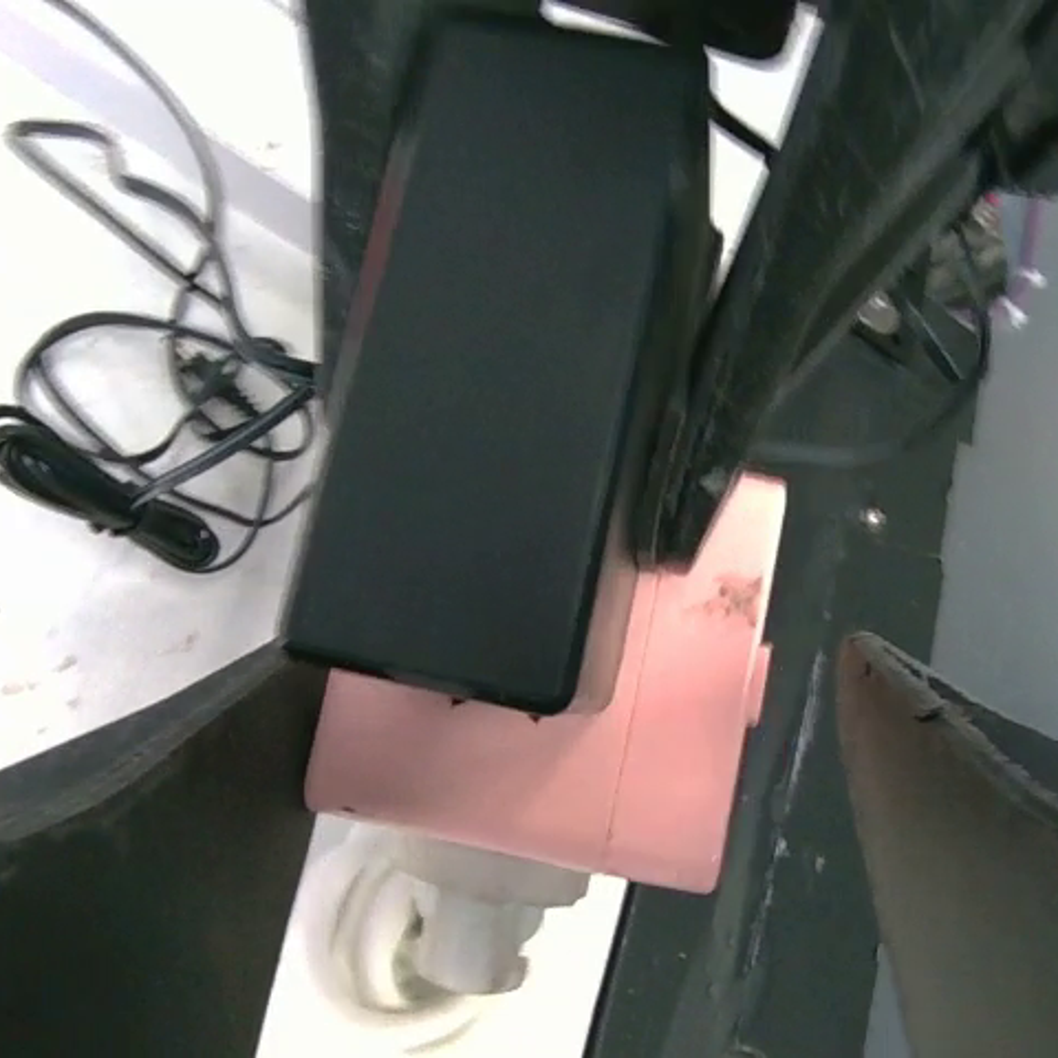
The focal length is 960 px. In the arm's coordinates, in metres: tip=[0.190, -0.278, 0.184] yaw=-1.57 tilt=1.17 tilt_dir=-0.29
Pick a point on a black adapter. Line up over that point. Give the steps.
Black adapter: at (530, 303)
Where the gripper would land: (585, 649)
Gap right in the picture ~ -0.036 m
Gap up in the picture ~ 0.030 m
Picture right, in the arm's axes = (cos(yaw), sin(yaw)) = (cos(-1.57), sin(-1.57)) = (0.001, -1.000)
Picture up, in the arm's axes = (-sin(yaw), cos(yaw)) = (1.000, 0.001)
Move = gap right * picture right + gap up * picture up = -0.036 * (0.001, -1.000) + 0.030 * (1.000, 0.001) = (0.030, 0.036) m
Goal = tip + move = (0.190, -0.278) + (0.030, 0.036) = (0.220, -0.242) m
Length of the move = sqrt(0.030**2 + 0.036**2) = 0.047 m
Lined up to begin with (within 0.02 m)? 0.047 >= 0.02, so no
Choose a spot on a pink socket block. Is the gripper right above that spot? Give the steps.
Pink socket block: at (587, 792)
Where the gripper would land: (585, 649)
Gap right in the picture ~ -0.009 m
Gap up in the picture ~ -0.021 m
Picture right, in the arm's axes = (cos(yaw), sin(yaw)) = (cos(-1.57), sin(-1.57)) = (0.001, -1.000)
Picture up, in the arm's axes = (-sin(yaw), cos(yaw)) = (1.000, 0.001)
Move = gap right * picture right + gap up * picture up = -0.009 * (0.001, -1.000) + (-0.021) * (1.000, 0.001) = (-0.021, 0.009) m
Goal = tip + move = (0.190, -0.278) + (-0.021, 0.009) = (0.169, -0.269) m
Length of the move = sqrt((-0.021)**2 + 0.009**2) = 0.023 m
Lined up (within 0.02 m)? 0.023 >= 0.02, so no
